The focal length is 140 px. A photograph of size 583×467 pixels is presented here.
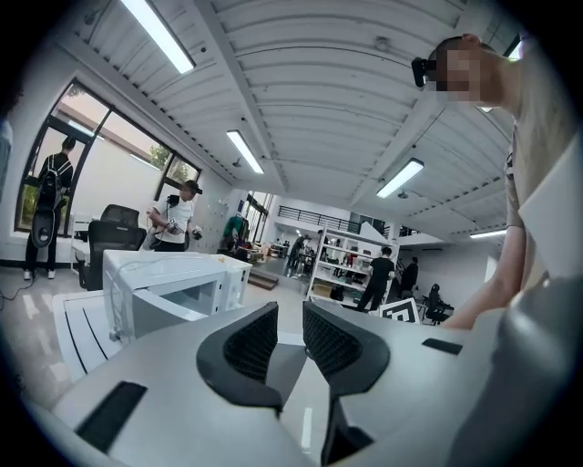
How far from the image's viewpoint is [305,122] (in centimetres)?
166.9

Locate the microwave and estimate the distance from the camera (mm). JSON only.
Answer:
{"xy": [174, 283], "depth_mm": 295}

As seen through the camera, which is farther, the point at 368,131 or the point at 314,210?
the point at 314,210

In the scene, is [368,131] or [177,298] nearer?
[177,298]

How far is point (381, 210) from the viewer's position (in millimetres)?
3723

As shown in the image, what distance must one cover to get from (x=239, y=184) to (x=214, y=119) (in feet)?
8.809

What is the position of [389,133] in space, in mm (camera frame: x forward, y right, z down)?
(1381, 1319, -1377)

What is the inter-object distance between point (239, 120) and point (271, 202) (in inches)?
130.31

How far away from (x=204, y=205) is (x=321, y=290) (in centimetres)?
368.9

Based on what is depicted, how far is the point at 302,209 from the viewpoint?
500.9cm

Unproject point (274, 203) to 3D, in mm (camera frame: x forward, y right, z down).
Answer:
(5064, -630, -1186)

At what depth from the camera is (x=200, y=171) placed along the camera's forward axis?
330.5 cm

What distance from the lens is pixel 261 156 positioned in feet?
9.114

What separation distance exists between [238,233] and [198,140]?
326.0cm

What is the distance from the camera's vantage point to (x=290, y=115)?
5.195ft

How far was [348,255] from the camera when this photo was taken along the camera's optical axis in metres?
3.691

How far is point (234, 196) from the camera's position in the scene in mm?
4878

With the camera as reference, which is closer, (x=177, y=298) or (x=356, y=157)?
(x=177, y=298)
